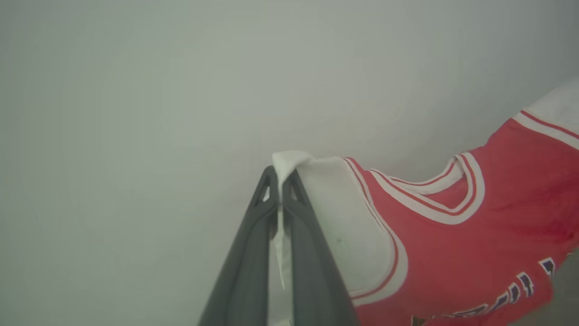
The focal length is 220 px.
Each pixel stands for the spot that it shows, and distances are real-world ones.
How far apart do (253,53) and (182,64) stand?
0.089m

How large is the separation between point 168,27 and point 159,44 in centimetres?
2.3

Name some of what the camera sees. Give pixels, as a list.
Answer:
- white sleeve (334, 218)

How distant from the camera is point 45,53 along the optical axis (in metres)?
0.236

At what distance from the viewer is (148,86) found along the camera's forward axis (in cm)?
27.4

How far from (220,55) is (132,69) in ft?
0.348

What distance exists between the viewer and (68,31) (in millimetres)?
237

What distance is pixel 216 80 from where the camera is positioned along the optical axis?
289 millimetres

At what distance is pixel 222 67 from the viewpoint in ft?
0.936

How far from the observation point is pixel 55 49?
0.239 metres

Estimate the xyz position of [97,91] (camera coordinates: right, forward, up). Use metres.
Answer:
(-0.228, 0.259, 0.077)

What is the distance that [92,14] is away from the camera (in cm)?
23.8

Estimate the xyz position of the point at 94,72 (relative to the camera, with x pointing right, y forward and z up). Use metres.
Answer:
(-0.228, 0.254, 0.099)

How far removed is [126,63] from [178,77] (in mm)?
60

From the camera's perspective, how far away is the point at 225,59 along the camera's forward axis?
28.3cm
